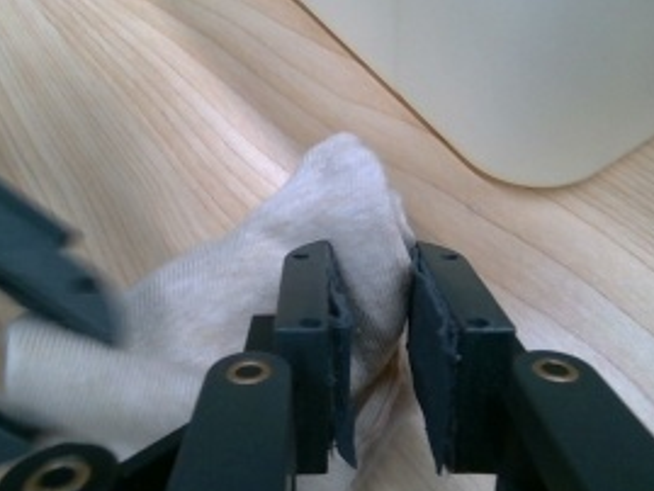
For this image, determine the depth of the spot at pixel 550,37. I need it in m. around 0.102 meters
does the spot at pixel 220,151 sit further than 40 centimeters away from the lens no
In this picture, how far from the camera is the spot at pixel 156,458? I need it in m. around 0.061 meters
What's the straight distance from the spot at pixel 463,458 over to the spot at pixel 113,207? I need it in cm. around 12.1 centimeters
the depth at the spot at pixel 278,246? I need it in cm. around 9.8 centimeters
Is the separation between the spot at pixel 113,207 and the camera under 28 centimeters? yes
